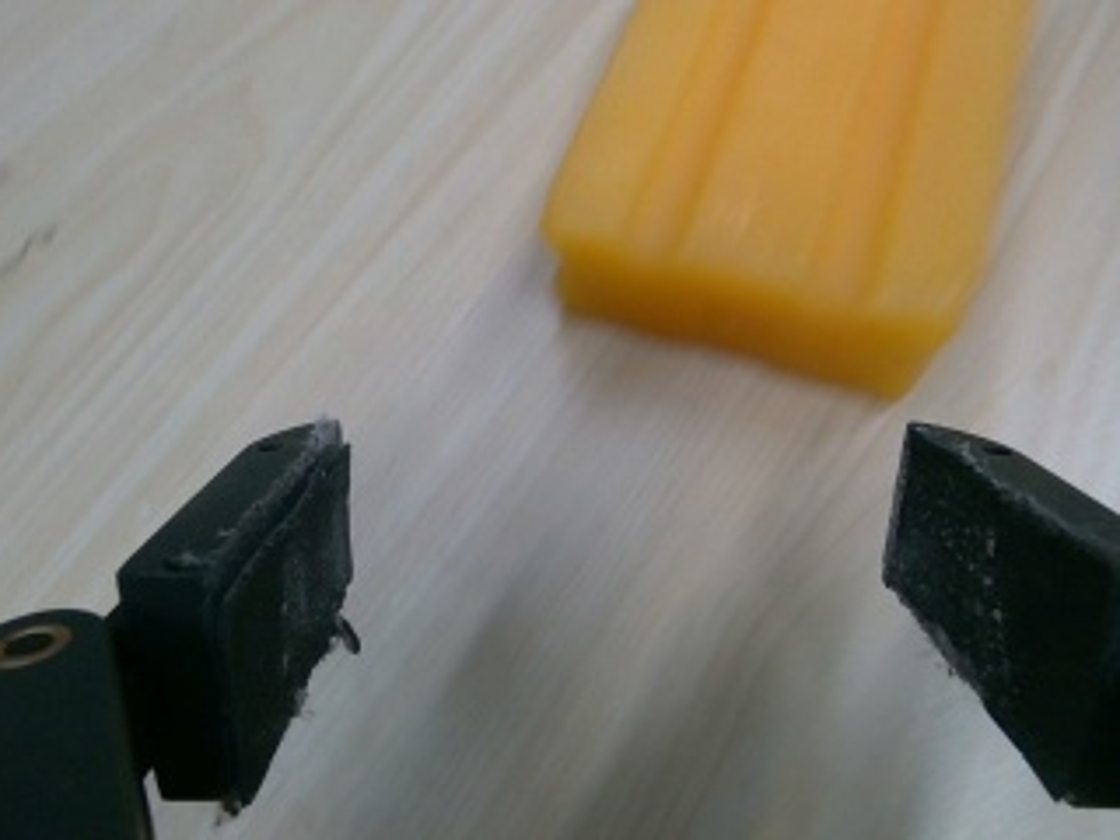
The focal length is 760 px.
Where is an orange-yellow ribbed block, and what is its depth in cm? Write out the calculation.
Position in the image: (771, 201)
Opposite edges: (598, 100), (993, 208)
Size in the image = √((993 − 598)² + (208 − 100)²) = 409 px
True size ≈ 7.0 cm
Depth = focal length × true size / size in the image = 760 × 7.0 / 409 = 13.0 cm
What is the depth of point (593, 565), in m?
0.137
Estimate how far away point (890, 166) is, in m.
0.128
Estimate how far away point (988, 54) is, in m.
0.134
